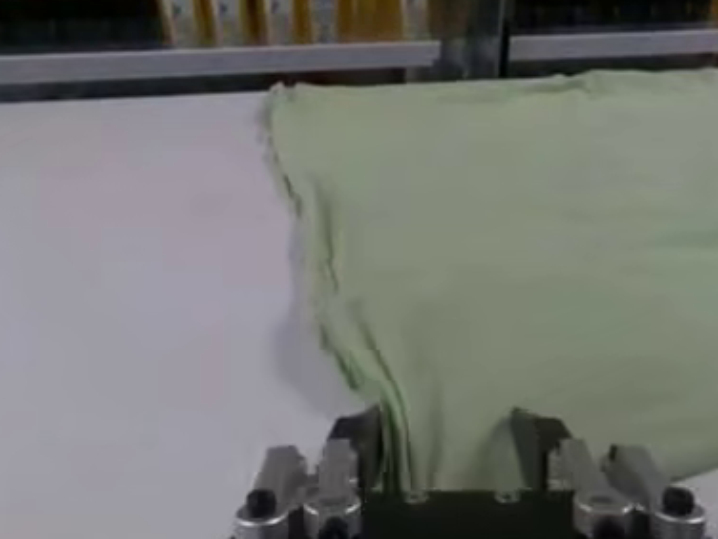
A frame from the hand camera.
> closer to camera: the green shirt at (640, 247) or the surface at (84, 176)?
The green shirt at (640, 247).
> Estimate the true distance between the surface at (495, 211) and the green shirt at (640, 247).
8.7 centimeters.
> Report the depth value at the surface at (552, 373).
26.8 centimeters.
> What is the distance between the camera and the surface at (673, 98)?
54.8 centimeters.
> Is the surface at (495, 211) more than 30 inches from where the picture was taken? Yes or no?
No.
